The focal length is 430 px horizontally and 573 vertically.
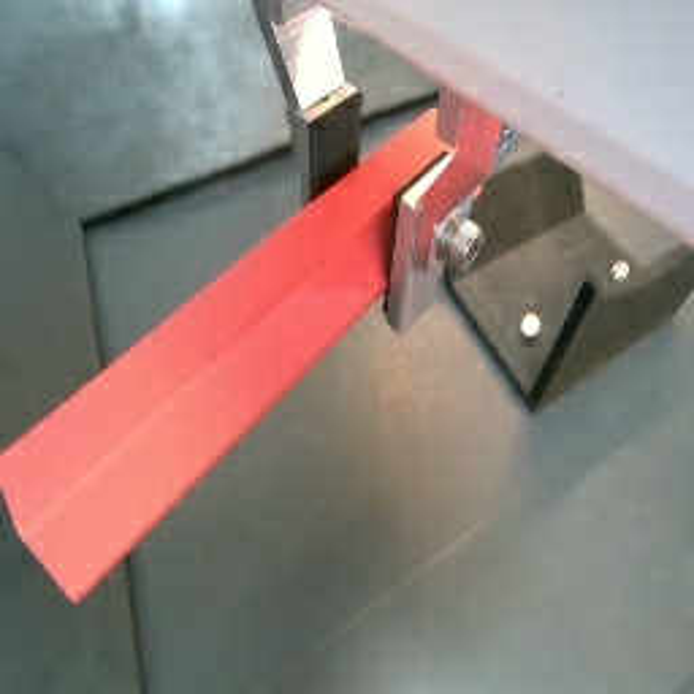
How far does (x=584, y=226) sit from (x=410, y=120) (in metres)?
0.15

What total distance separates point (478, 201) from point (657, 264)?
0.10 metres

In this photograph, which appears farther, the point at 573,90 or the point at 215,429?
the point at 215,429

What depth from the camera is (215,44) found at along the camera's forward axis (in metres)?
0.31

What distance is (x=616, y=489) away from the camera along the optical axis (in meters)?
0.21

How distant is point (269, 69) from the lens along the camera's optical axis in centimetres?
32.3

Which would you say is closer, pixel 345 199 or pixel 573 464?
pixel 345 199

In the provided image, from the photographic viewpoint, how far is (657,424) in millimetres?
229

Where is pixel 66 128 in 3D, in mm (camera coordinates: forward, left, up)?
(282, 183, 111)

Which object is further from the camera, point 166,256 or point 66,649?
point 166,256

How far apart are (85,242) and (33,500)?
0.801ft

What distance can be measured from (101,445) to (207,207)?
23.9 centimetres

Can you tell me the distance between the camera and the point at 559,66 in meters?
0.06

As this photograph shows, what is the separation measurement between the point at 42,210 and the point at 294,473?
20.5 centimetres

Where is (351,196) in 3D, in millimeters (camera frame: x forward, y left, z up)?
(134, -4, 36)

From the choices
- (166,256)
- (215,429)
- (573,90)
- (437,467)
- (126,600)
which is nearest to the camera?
(573,90)

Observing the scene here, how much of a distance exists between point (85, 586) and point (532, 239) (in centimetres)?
28.4

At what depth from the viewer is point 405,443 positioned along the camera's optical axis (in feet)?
0.73

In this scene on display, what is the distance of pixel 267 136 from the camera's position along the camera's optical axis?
1.069 feet

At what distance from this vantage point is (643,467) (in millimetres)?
217

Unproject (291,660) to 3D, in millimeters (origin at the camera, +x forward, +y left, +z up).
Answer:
(175, 20, -97)

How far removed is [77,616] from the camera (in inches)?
6.28

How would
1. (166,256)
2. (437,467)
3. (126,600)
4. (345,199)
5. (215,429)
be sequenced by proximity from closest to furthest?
(215,429), (345,199), (126,600), (437,467), (166,256)
